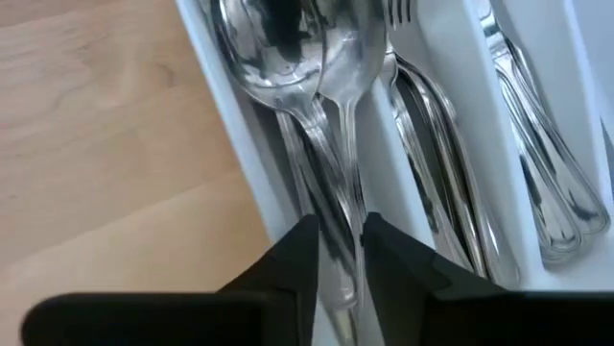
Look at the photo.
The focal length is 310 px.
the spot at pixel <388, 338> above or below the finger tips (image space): below
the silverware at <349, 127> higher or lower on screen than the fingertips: higher
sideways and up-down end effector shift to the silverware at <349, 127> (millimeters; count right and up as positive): +7, +29
